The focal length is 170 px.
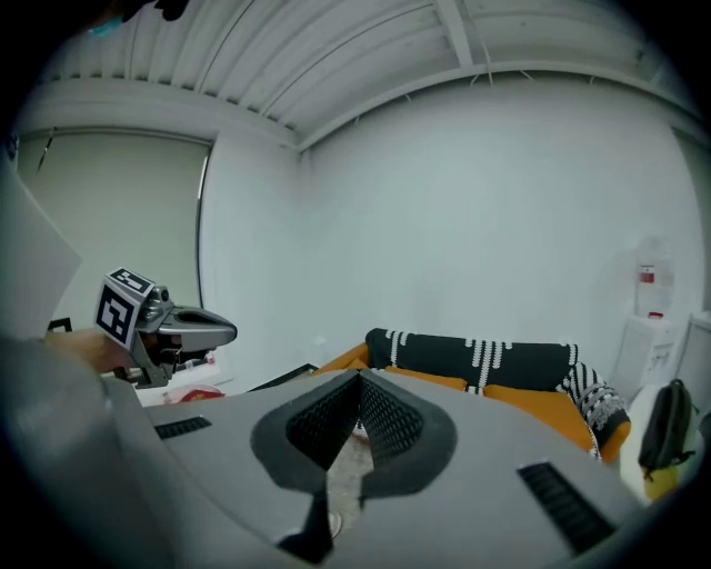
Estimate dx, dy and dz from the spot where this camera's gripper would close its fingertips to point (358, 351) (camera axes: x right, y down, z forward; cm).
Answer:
(-0.2, 43.6, 111.3)

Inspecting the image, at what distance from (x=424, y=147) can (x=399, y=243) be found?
0.79m

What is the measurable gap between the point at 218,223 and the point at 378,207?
1.35 m

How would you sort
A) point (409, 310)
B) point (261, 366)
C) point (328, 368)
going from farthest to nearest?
point (261, 366) > point (409, 310) > point (328, 368)

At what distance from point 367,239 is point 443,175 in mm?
757

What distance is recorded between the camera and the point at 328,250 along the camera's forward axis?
5.302ft

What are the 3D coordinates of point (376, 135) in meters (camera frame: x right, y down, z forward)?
(0.151, -1.382, 1.217)

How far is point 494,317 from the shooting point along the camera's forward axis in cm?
87.8

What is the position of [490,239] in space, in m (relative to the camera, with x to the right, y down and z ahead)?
(0.804, -0.292, 0.859)

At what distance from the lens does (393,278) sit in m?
1.26

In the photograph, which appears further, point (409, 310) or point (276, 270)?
point (276, 270)

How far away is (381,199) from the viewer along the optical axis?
1258 millimetres

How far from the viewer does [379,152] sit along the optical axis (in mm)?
1222

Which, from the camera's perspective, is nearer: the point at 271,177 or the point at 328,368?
the point at 328,368

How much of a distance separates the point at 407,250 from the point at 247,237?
1378 mm

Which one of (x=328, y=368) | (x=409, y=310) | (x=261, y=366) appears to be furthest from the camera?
(x=261, y=366)

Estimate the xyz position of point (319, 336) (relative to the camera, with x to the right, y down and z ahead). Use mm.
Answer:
(-434, 535, 1757)

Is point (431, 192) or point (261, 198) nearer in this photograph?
point (431, 192)

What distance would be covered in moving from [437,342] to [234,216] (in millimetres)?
1922

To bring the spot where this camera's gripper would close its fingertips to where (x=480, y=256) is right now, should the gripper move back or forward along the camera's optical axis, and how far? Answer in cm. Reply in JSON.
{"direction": "forward", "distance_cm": 79.8}

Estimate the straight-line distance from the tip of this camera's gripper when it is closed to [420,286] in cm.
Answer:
113.1

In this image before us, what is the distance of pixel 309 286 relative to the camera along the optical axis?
1804mm

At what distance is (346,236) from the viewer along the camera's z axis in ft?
4.87

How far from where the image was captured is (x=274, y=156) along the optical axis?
4.789ft

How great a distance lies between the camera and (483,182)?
0.83 m

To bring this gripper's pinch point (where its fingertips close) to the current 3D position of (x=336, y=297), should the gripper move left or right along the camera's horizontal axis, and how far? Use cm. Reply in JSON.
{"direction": "left", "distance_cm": 21.6}

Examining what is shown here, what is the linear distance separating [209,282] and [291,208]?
1121mm
